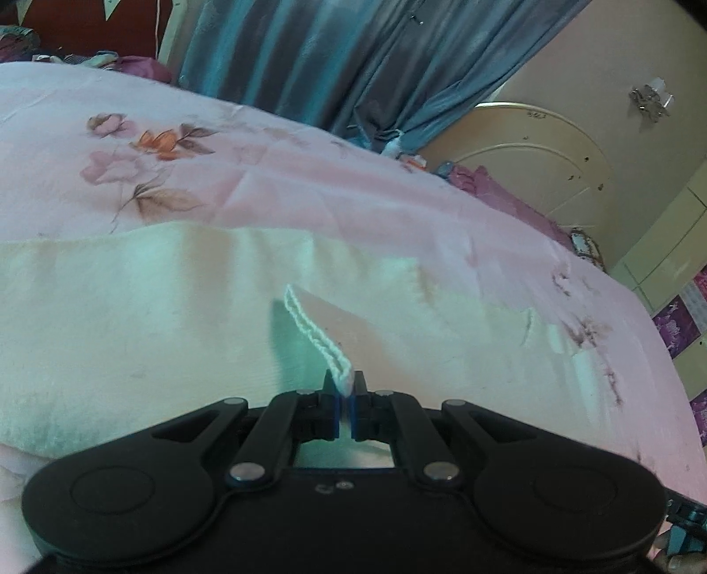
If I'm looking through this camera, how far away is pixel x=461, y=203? About 16.3 inches from the camera.
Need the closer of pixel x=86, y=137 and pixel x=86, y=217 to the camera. Pixel x=86, y=217 is nearer the lens.
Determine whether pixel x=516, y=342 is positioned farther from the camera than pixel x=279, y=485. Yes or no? Yes.
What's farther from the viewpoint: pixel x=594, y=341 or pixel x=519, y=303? That's pixel x=594, y=341.
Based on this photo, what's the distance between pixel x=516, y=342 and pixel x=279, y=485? Just about 11.0 inches.
